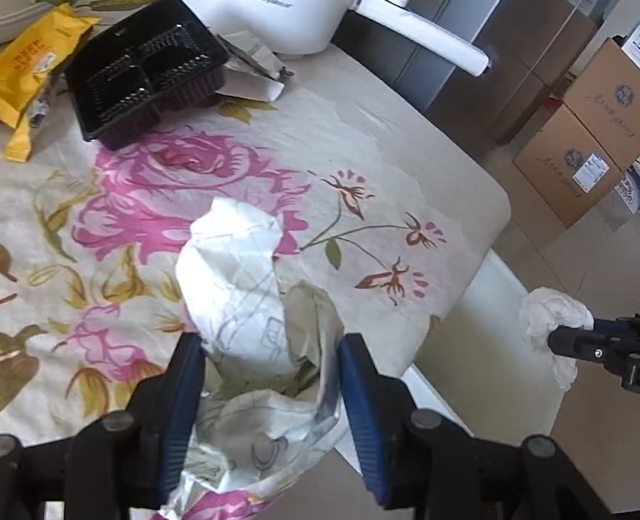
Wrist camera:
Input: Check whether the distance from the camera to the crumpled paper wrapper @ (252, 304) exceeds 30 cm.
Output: No
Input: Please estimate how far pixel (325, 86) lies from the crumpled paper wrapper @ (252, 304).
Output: 36.3 cm
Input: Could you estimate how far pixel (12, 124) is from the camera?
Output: 21.1 cm
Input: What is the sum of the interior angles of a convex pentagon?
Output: The interior angles of a convex pentagon add up to 540 degrees.
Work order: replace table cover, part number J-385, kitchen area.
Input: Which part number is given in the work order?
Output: The part number is J-385.
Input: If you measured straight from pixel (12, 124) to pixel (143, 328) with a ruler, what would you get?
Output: 18.0 cm
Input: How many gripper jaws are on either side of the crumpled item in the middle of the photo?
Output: There are two gripper jaws.
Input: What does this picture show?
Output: A robot gripper is holding crumpled paper over a table with a floral cover, with a yellow packet and a black plastic tray nearby and cardboard boxes on the floor.
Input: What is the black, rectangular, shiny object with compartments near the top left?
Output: An empty plastic tray
